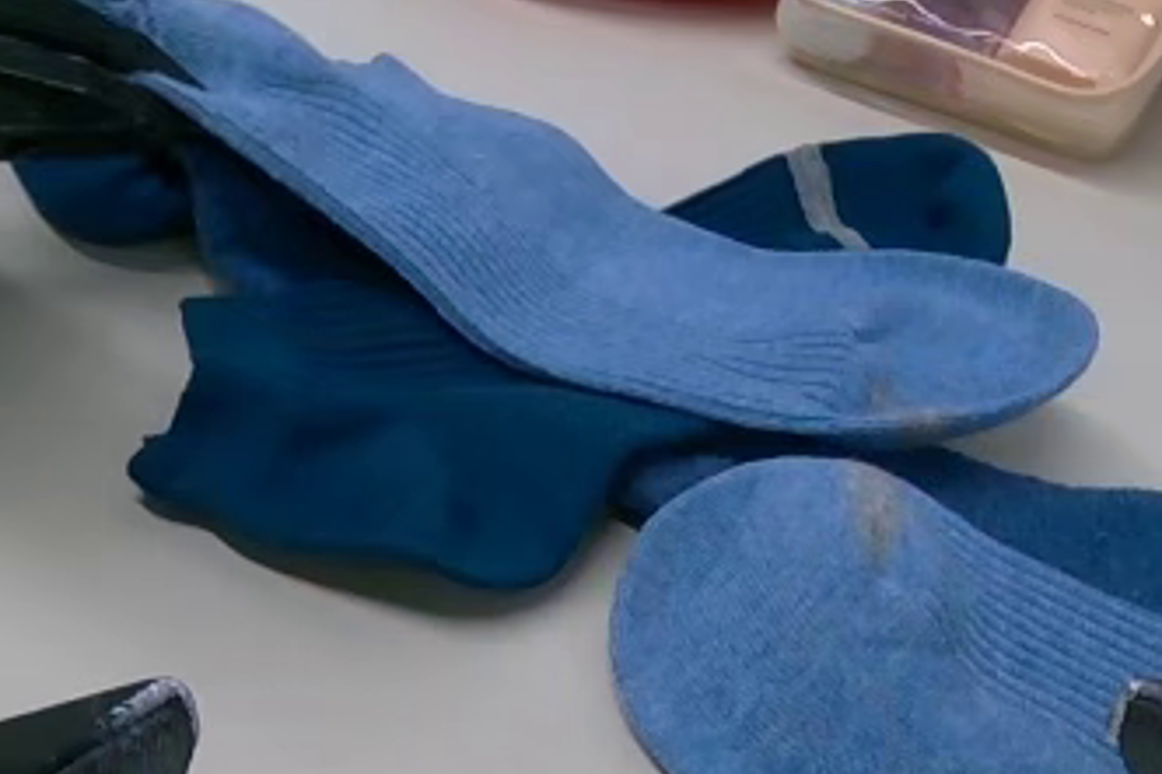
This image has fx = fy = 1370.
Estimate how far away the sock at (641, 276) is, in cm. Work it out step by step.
True size ~ 17.0 cm
Edge pixels: (201, 124), (1024, 409)
Size in the image = sqrt((1024 - 201)**2 + (409 - 124)**2) = 871 px
Distance from the camera = focal length * true size / size in the image = 1370 * 17.0 / 871 = 26.7 cm
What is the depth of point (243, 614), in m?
0.213
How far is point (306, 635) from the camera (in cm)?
21.0
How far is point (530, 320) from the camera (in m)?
0.273
